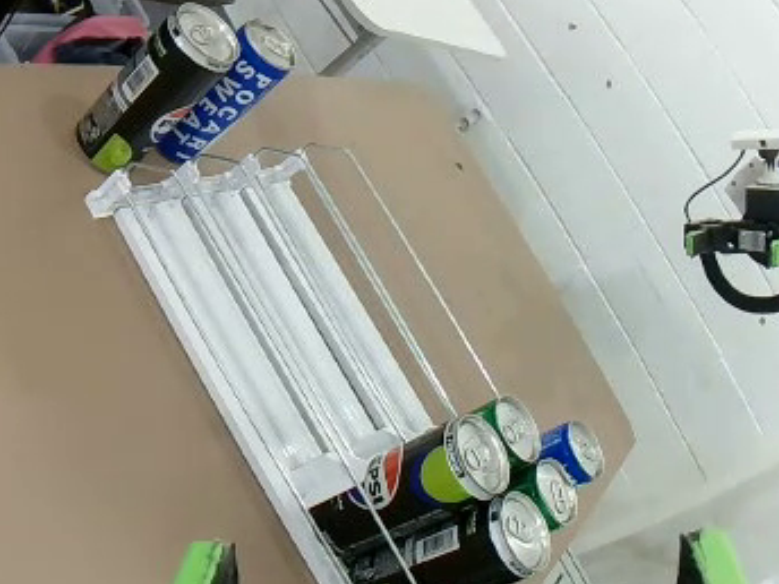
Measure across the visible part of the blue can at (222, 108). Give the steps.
True span ~ 12.8 cm
Edges: (184, 162), (279, 29)
Span in the image = sqrt((279 - 184)**2 + (162 - 29)**2) = 163 px
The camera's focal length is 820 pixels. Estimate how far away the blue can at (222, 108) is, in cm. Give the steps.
Distance = focal length * true span / span in the image = 820 * 12.8 / 163 = 64.4 cm
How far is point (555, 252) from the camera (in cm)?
206.4
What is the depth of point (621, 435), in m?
1.05
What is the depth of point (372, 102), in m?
0.99
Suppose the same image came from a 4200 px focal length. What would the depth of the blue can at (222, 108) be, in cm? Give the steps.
Distance = focal length * true span / span in the image = 4200 * 12.8 / 163 = 329.8 cm
